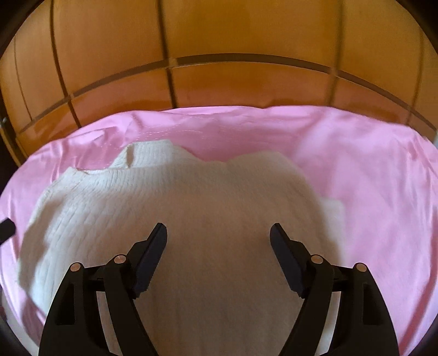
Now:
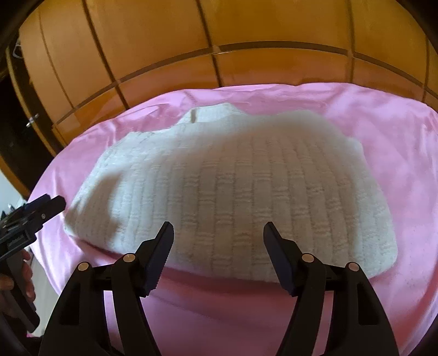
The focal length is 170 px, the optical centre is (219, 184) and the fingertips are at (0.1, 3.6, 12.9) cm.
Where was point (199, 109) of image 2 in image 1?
[138, 146]
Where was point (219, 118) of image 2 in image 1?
[159, 162]
